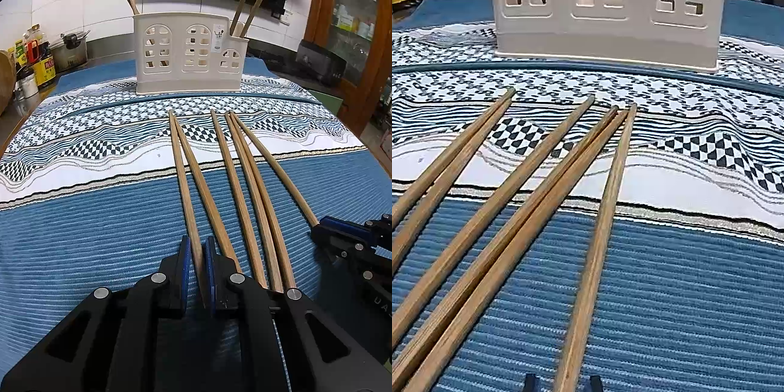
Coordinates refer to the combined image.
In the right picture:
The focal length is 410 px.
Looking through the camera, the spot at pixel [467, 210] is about 7.6 in away.
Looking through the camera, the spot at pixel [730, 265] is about 6.5 in away.
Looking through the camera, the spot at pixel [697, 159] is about 8.9 in away.
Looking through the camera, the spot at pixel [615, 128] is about 9.8 in away.
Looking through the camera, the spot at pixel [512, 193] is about 7.7 in away.
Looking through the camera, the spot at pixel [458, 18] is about 20.1 in away.
